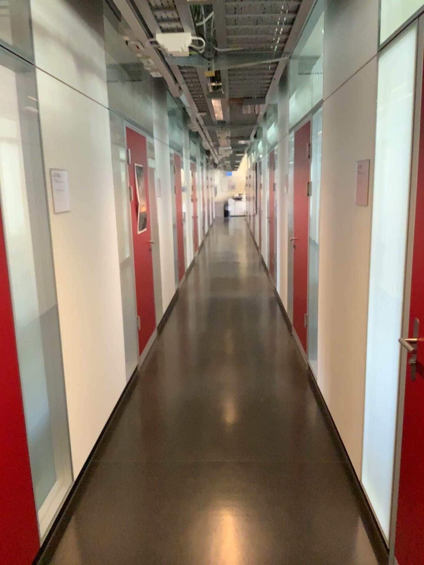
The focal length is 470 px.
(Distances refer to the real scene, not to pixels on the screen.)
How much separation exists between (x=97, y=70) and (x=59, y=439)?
88.3 inches

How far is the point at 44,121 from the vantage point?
7.14 feet

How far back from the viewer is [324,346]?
3320 millimetres

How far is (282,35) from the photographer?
2270 mm

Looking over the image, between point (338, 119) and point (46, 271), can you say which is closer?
point (46, 271)

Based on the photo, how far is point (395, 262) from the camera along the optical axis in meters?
1.90

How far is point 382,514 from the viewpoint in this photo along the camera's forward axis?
211cm

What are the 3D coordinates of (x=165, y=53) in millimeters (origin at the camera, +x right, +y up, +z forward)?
(-241, 1184, 2510)

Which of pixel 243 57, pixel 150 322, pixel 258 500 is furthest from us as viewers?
pixel 150 322

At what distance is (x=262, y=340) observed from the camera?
484 cm

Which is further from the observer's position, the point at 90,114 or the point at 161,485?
the point at 90,114

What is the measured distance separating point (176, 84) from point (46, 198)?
5.17ft

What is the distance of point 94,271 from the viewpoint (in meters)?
2.95

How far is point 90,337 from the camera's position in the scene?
2840 millimetres

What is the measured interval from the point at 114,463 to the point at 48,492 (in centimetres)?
54

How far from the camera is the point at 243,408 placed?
11.3 ft

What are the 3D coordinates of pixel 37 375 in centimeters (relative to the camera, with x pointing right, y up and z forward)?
(-82, -47, 223)

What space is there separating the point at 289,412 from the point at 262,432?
35cm

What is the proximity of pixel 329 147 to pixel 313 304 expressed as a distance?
1221 millimetres

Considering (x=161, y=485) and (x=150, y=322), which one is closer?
(x=161, y=485)

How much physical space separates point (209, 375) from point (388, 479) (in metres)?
2.20

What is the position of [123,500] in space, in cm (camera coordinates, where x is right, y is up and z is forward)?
(-45, -116, 245)

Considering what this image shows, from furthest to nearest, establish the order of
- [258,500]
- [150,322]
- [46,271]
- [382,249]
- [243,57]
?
[150,322] → [243,57] → [258,500] → [46,271] → [382,249]
